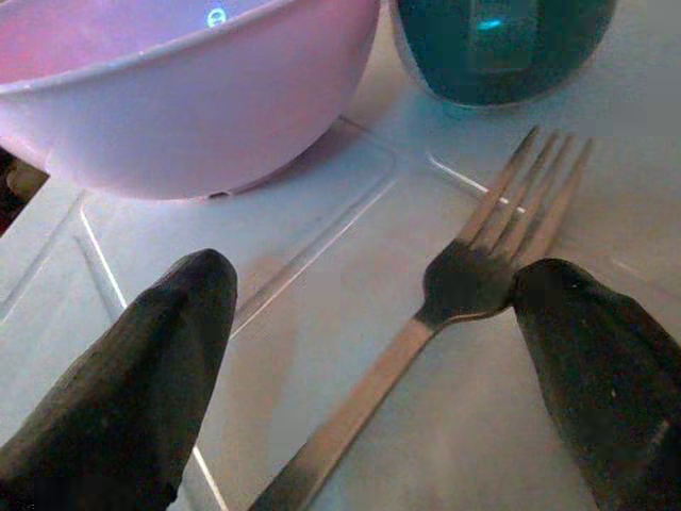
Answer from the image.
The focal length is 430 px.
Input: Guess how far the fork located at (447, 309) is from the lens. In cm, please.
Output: 10.2
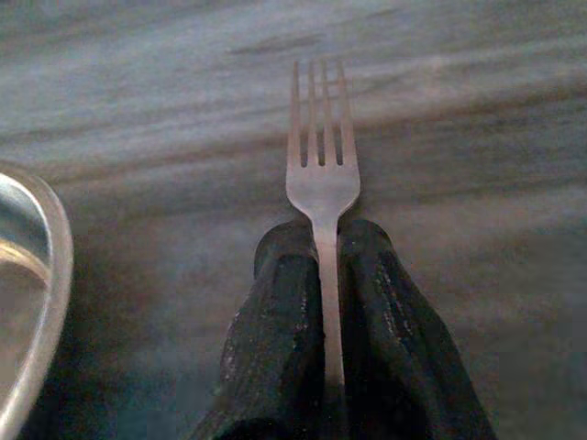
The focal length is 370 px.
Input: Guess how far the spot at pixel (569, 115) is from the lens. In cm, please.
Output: 12.1
